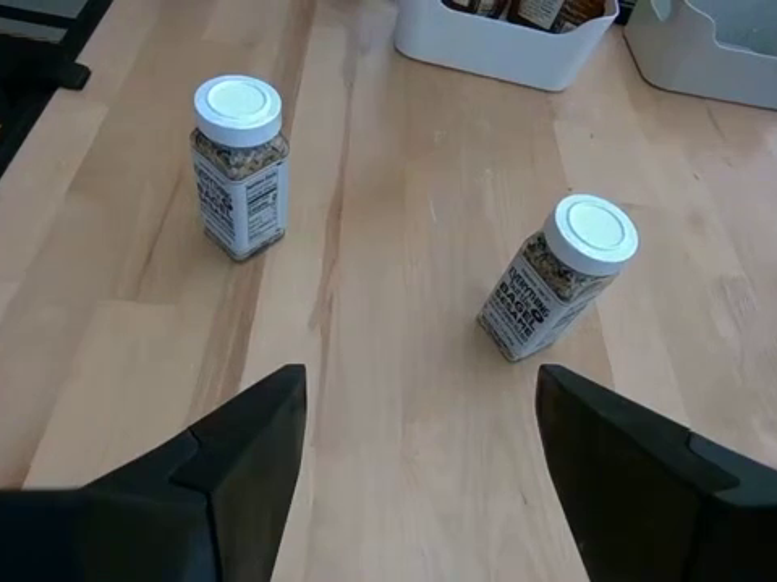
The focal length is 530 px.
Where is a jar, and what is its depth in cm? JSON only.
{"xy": [237, 143], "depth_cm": 26.7}
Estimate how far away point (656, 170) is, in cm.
47.2
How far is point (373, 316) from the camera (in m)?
0.338
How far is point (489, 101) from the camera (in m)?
0.489
